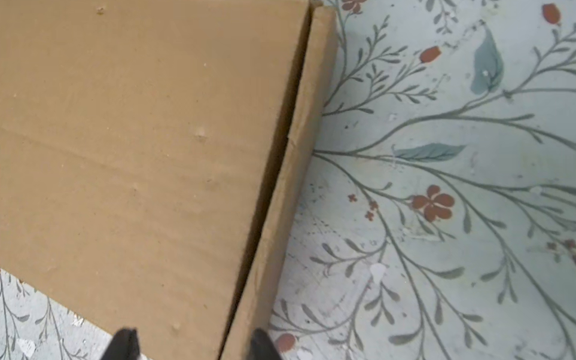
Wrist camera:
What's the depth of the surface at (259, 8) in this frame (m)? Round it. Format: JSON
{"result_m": 0.18}
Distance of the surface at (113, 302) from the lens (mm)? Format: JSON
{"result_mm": 181}
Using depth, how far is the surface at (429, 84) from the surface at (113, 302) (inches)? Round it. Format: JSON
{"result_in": 7}
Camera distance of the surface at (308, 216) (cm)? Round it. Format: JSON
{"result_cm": 22}
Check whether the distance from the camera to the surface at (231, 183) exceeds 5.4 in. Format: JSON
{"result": true}
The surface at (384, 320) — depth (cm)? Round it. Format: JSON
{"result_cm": 21}
